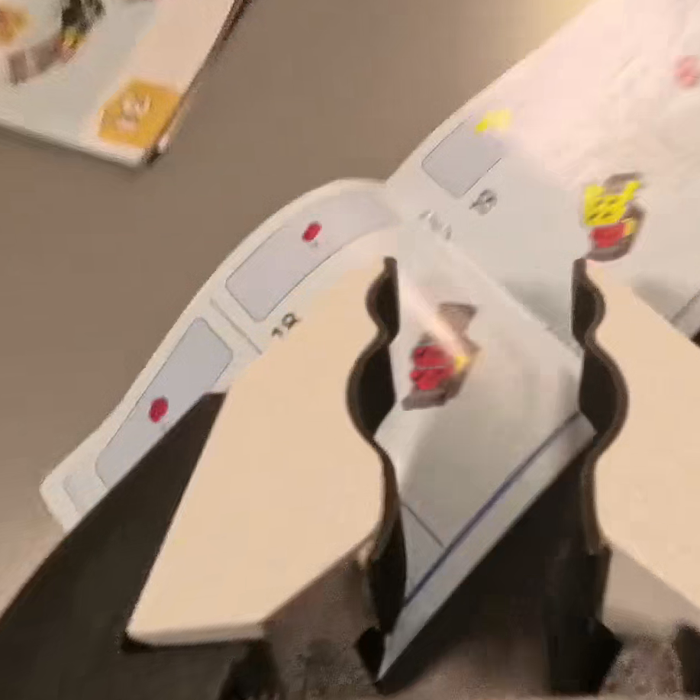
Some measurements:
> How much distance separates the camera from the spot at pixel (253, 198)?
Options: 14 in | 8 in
8 in
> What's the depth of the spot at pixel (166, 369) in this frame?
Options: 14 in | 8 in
8 in
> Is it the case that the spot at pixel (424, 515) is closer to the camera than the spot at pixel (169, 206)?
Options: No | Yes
Yes
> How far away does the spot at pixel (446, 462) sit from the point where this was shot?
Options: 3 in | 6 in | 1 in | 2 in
6 in
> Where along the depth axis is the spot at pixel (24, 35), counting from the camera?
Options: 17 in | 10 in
10 in
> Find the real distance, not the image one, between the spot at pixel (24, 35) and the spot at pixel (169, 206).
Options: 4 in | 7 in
4 in
